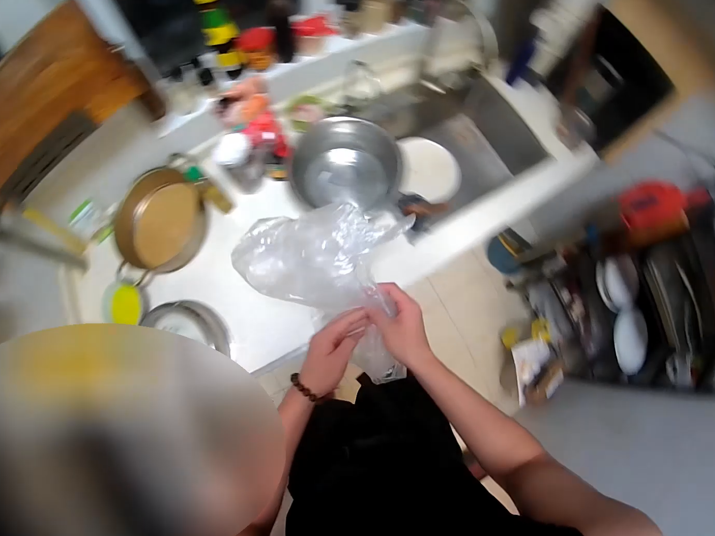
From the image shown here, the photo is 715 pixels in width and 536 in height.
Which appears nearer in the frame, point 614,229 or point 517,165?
point 614,229

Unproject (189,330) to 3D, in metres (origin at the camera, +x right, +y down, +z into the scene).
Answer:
(-0.387, 0.147, 0.652)

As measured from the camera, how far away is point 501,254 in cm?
151.9

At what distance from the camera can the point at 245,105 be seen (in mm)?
659

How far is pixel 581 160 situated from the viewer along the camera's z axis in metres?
0.810

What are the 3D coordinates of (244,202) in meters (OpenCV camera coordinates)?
(-0.294, -0.169, 0.780)

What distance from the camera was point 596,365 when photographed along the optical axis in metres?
1.106

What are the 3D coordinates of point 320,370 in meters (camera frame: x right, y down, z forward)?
(-0.051, 0.140, 0.417)

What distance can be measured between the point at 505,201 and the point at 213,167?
77.9 cm

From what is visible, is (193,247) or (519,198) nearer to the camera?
(193,247)

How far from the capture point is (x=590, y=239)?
0.947 metres

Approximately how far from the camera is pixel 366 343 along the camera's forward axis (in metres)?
0.495

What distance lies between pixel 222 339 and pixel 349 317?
39.4 cm

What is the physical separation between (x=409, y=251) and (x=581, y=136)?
74.3cm

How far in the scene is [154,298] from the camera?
2.362ft

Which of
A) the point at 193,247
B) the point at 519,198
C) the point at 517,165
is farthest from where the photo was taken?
the point at 517,165

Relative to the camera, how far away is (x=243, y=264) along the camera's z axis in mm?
477

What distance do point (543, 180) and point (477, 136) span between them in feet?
1.173

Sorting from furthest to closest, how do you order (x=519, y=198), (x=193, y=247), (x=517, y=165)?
(x=517, y=165), (x=519, y=198), (x=193, y=247)

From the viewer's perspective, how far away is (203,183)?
701 mm

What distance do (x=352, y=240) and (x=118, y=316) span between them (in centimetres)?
69.6

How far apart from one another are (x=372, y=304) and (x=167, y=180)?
2.247 feet
